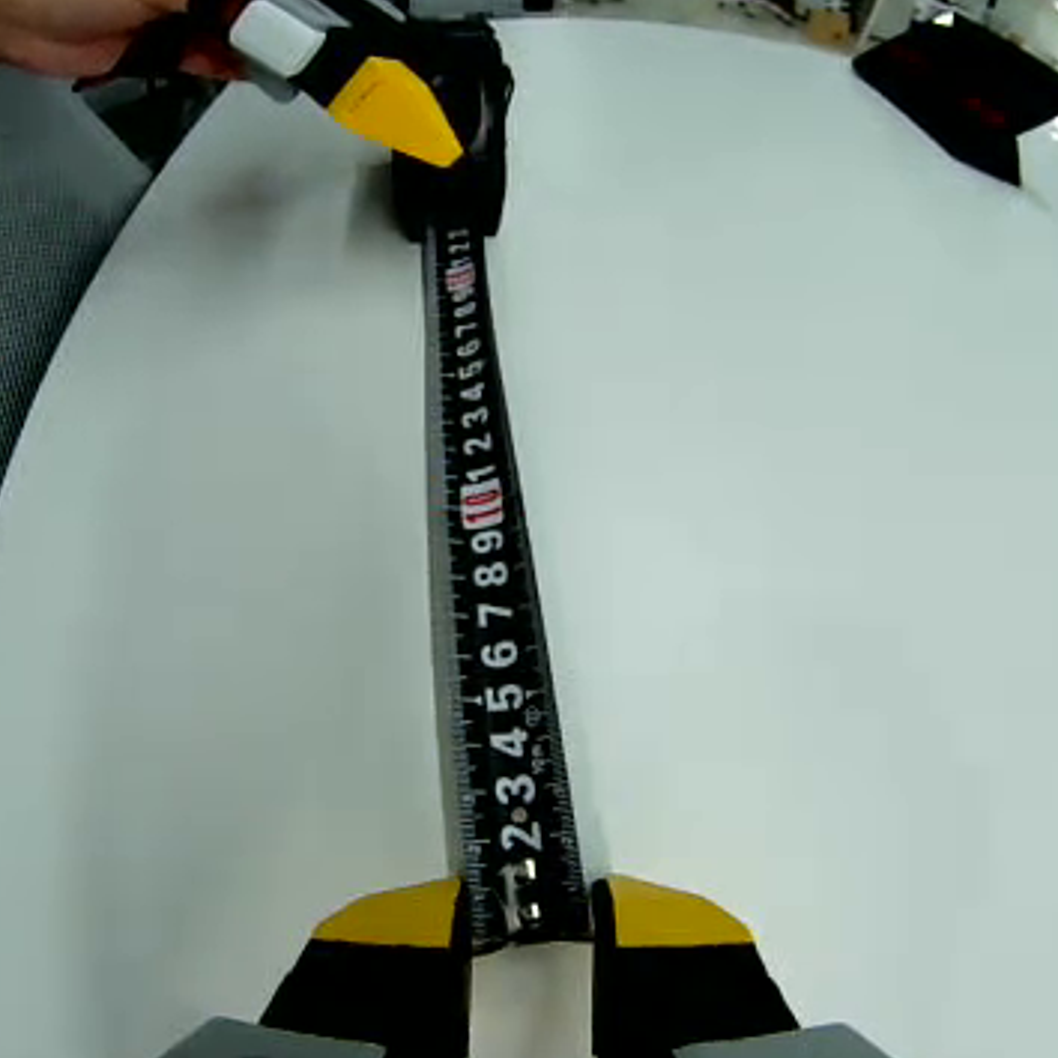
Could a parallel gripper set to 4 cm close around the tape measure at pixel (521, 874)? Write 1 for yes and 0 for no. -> 1
